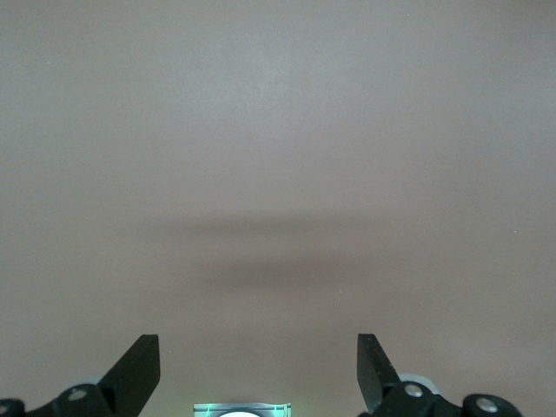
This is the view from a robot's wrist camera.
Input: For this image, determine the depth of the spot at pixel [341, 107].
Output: 54.9 centimetres
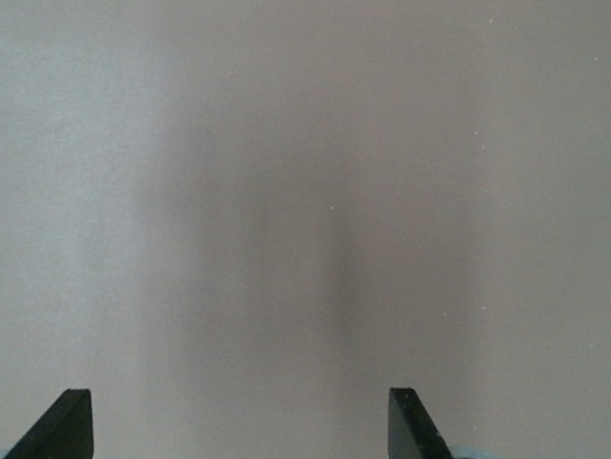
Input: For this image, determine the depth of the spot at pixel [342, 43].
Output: 37.1 centimetres
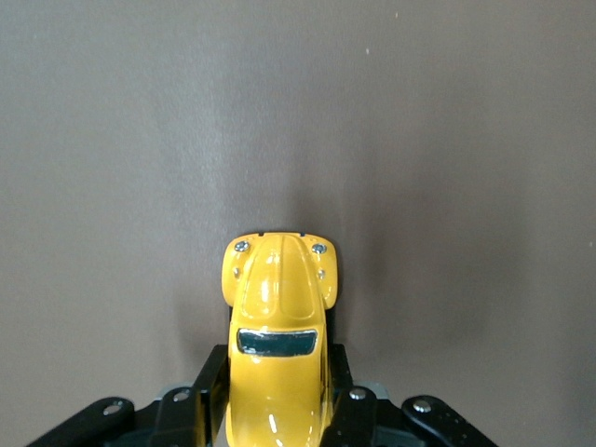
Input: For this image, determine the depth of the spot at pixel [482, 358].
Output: 16.6 centimetres
